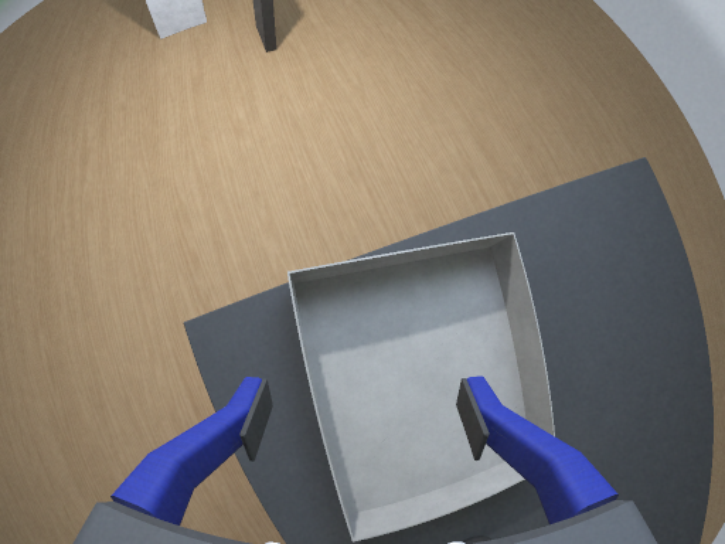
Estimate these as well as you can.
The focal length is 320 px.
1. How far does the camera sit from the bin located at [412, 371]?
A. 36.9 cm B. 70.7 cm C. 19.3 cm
A. 36.9 cm
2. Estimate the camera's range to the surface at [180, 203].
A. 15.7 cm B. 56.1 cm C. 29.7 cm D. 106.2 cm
D. 106.2 cm
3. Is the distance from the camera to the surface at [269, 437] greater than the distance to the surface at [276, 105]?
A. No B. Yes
A. No
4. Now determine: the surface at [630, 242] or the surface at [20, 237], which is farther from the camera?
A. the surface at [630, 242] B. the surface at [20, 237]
B. the surface at [20, 237]
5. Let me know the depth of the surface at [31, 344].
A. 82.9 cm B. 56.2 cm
A. 82.9 cm
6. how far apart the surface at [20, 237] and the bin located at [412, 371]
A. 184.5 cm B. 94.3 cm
A. 184.5 cm
